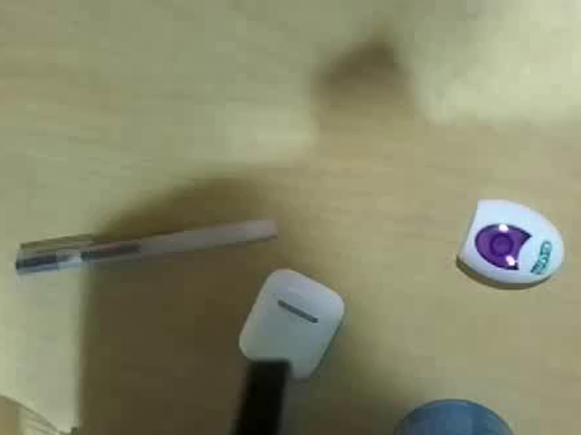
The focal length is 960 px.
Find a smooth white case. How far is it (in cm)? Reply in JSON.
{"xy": [287, 338], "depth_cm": 49.1}
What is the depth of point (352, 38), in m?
0.462
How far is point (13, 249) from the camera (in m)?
0.511
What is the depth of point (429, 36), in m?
0.458
